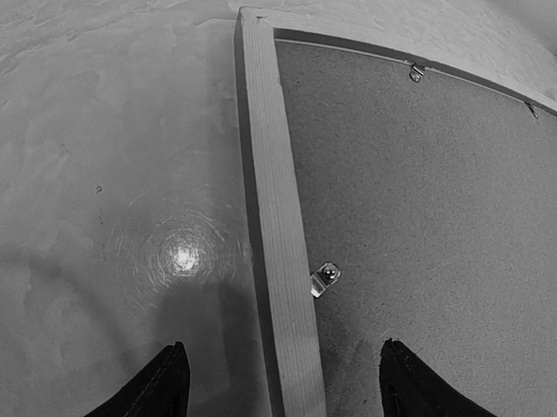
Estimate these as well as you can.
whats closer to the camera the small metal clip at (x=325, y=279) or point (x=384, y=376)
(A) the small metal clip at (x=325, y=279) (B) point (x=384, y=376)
(B) point (x=384, y=376)

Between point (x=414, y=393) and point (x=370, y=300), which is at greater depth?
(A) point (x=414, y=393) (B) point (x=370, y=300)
(B) point (x=370, y=300)

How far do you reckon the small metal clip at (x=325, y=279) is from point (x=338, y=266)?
0.008 metres.

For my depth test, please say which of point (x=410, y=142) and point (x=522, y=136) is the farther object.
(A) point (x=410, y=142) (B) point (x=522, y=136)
(B) point (x=522, y=136)

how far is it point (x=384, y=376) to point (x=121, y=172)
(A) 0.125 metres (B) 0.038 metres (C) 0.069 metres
(A) 0.125 metres

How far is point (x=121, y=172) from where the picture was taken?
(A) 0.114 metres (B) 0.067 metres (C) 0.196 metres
(A) 0.114 metres

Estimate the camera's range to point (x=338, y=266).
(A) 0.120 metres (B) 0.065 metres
(A) 0.120 metres

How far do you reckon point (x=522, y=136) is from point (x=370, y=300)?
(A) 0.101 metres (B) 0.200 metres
(B) 0.200 metres

